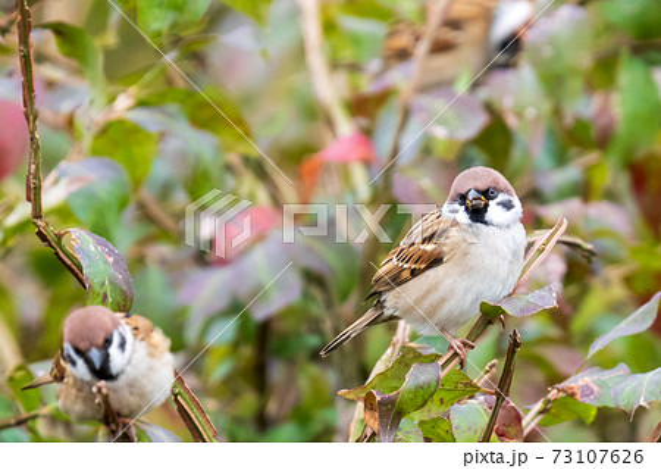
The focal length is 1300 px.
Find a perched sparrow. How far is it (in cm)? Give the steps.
Pixel: (450, 260)
Opposite edges: (325, 355), (514, 193)
Span in the image = sqrt((514 - 325)**2 + (355 - 193)**2) = 249 px
Actual span ~ 12.0 cm
Depth = focal length * actual span / span in the image = 1300 * 12.0 / 249 = 62.7 cm
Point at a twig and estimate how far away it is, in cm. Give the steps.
Pixel: (503, 384)
Opposite edges: (485, 441), (517, 331)
Span in the image = sqrt((517 - 485)**2 + (441 - 331)**2) = 115 px
Actual span ~ 5.2 cm
Depth = focal length * actual span / span in the image = 1300 * 5.2 / 115 = 58.8 cm
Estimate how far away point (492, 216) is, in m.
0.62
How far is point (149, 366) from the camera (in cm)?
64.3
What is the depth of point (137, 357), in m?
0.64
